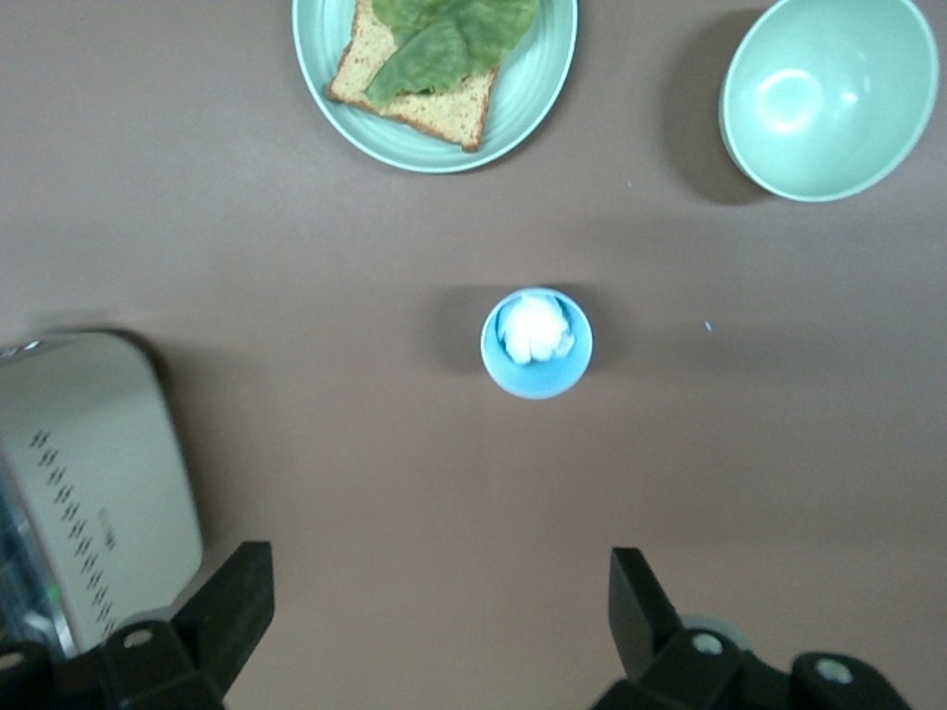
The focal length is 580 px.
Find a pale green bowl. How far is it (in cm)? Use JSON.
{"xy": [830, 85], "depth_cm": 40.8}
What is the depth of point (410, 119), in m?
0.414
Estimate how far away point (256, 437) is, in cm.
51.6
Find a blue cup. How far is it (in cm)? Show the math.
Position in the image: (543, 377)
Edges: (481, 343), (592, 343)
Size in the image = 592 - 481 = 111 px
True size: about 8.2 cm
Depth = focal length * true size / size in the image = 580 * 8.2 / 111 = 42.8 cm
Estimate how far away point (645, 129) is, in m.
0.432
